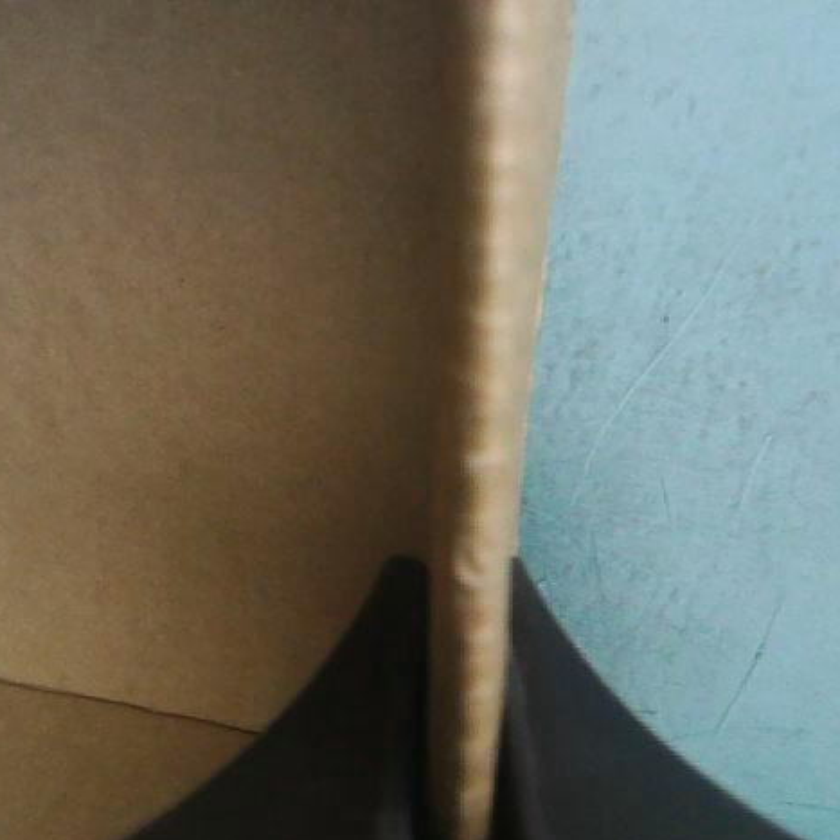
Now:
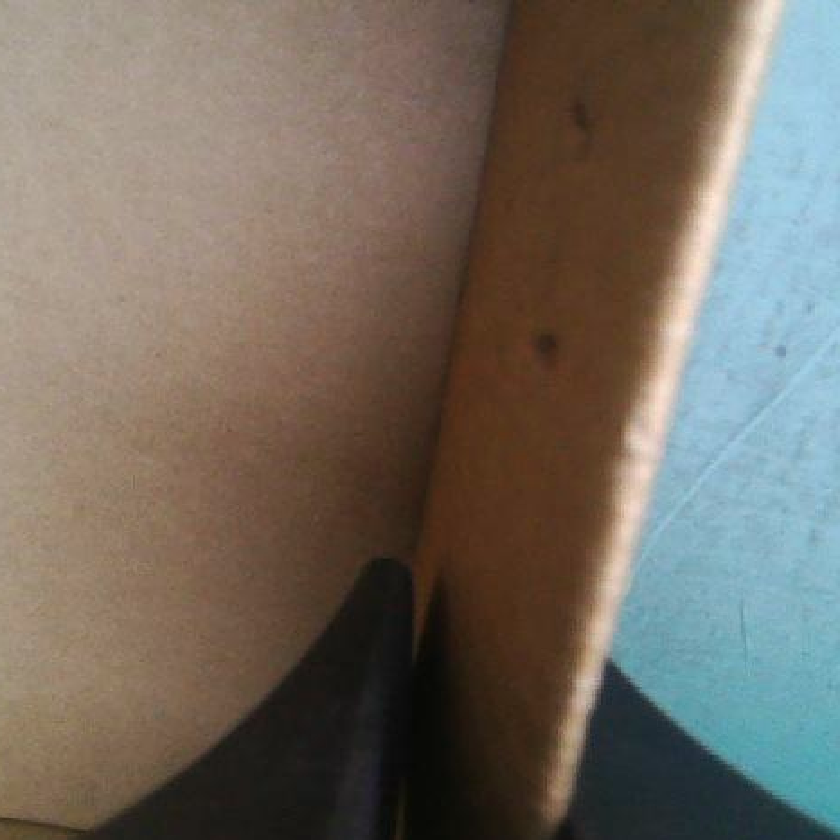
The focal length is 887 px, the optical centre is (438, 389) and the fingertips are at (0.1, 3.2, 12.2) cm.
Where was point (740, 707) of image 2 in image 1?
[671, 551]
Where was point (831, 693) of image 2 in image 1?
[732, 540]
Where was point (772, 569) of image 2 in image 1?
[679, 455]
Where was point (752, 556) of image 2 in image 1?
[665, 447]
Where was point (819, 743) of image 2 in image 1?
[730, 577]
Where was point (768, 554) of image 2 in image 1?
[675, 446]
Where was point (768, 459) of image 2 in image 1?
[666, 385]
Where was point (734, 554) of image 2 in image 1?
[653, 446]
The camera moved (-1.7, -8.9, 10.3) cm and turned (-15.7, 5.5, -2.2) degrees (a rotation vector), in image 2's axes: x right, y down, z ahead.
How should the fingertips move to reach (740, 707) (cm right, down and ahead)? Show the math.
In image 1: (671, 551)
Lens distortion: small
Corrected for the turn = (671, 551) rotated by (15.7, -5.5, 2.2) degrees = (578, 312)
Shift in y = 312 - 707 = -395 px
Pixels from centre = 312 - 389 = -77 px
Depth = (focal length * move down - pixels from centre * move ahead) / shift = (887 * (-8.9) - (-77) * 10.3) / (-395) = (-7894.3 - (-793.1)) / (-395) = -7101.2 / (-395) = 18.0 cm
Right of the camera = (x - centre x) * depth / focal length = (740 - 438) * 18.0 / 887 = 6.1 cm
Down from the camera = (y - centre y) * depth / focal length = (707 - 389) * 18.0 / 887 = 6.5 cm
From the fingertips = (right, down, depth) - fingertips = (6.1, 6.5, 18.0) - (0.1, 3.2, 12.2) = (6.0, 3.3, 5.8) cm
Between the fingers? no
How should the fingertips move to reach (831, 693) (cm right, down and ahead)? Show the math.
In image 1: (732, 540)
Lens distortion: small
Corrected for the turn = (732, 540) rotated by (15.7, -5.5, 2.2) degrees = (636, 303)
Shift in y = 303 - 693 = -390 px
Pixels from centre = 303 - 389 = -86 px
Depth = (focal length * move down - pixels from centre * move ahead) / shift = (887 * (-8.9) - (-86) * 10.3) / (-390) = (-7894.3 - (-885.8)) / (-390) = -7008.5 / (-390) = 18.0 cm
Right of the camera = (x - centre x) * depth / focal length = (831 - 438) * 18.0 / 887 = 8.0 cm
Down from the camera = (y - centre y) * depth / focal length = (693 - 389) * 18.0 / 887 = 6.2 cm
From the fingertips = (right, down, depth) - fingertips = (8.0, 6.2, 18.0) - (0.1, 3.2, 12.2) = (7.9, 3.0, 5.8) cm
Between the fingers? no
